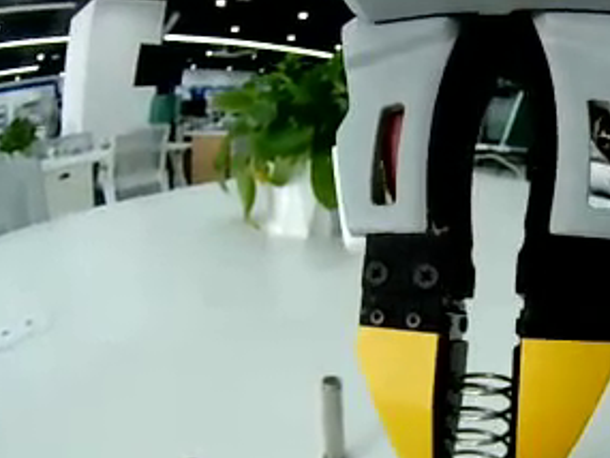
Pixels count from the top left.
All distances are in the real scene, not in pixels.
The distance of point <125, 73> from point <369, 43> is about 547.4 cm.
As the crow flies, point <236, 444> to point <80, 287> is 38.4 cm.
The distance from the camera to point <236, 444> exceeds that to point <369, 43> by 14.7 cm.
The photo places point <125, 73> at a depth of 479.5 cm.
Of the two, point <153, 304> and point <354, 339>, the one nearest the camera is point <354, 339>.
